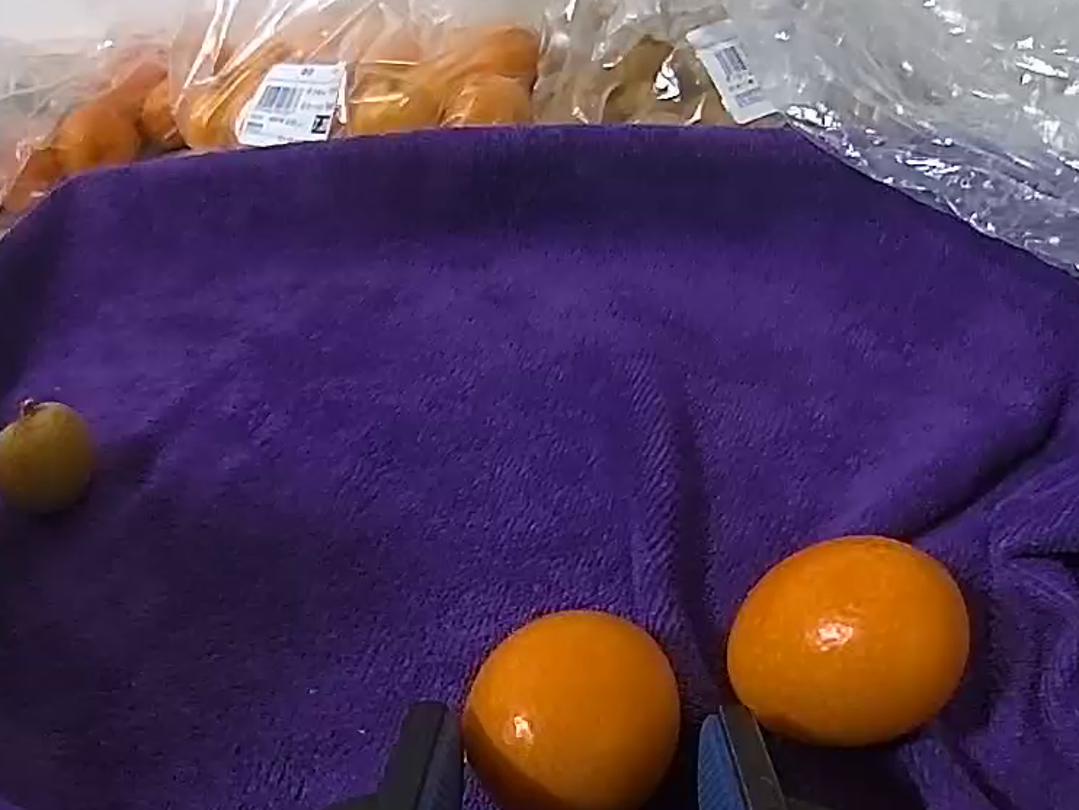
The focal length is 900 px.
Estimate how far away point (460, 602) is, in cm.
16.5
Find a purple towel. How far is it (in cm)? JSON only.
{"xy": [404, 396], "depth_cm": 20.9}
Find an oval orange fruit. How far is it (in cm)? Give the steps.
Position in the image: (849, 639)
Endpoints: (848, 537), (848, 746)
Size in the image = 746 - 537 = 209 px
Actual size ≈ 3.0 cm
Distance = focal length * actual size / size in the image = 900 * 3.0 / 209 = 12.9 cm
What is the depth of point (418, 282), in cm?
24.3
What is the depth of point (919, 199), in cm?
18.7
